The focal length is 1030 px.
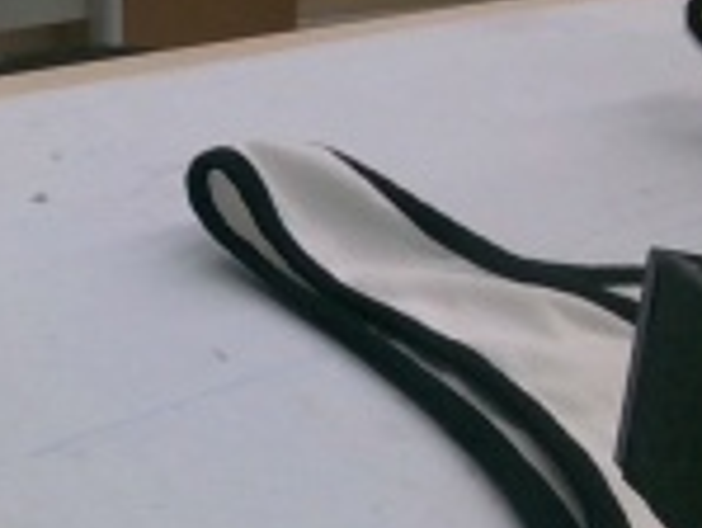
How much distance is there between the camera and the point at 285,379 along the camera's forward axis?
23.7 centimetres

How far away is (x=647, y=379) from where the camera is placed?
114 millimetres

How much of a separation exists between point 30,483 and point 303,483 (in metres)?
0.055

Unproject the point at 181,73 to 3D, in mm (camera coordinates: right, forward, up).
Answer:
(-73, 433, 81)

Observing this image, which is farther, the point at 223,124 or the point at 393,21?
the point at 393,21

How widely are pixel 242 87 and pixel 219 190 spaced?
0.138 metres

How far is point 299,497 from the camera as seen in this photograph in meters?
0.201

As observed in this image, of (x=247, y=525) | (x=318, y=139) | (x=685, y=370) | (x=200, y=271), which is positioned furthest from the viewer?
(x=318, y=139)

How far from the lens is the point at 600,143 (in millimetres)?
394

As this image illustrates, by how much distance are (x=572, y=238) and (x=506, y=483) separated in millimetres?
126

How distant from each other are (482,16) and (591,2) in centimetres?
8.0

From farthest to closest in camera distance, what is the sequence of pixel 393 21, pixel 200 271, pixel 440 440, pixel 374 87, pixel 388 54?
pixel 393 21, pixel 388 54, pixel 374 87, pixel 200 271, pixel 440 440

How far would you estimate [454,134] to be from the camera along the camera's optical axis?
392 millimetres

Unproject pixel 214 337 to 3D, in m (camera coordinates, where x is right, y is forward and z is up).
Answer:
(-0.034, 0.250, -0.018)

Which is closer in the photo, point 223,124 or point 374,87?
point 223,124

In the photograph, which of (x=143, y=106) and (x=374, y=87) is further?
(x=374, y=87)

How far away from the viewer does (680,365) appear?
4.15 inches

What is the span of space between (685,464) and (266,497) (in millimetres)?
111

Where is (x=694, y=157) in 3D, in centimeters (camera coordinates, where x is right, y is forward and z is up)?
(12.0, 38.9, 3.7)

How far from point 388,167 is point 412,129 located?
4.1 centimetres

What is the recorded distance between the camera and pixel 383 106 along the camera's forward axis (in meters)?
0.411

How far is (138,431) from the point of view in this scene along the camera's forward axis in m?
0.214

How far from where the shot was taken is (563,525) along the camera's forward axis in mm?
200
